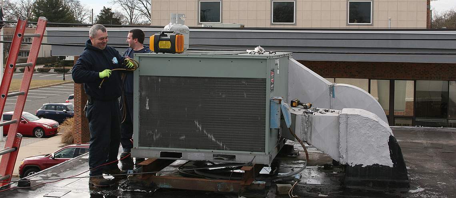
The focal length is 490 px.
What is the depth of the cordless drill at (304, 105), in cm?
605.5
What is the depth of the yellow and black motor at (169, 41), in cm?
546.5
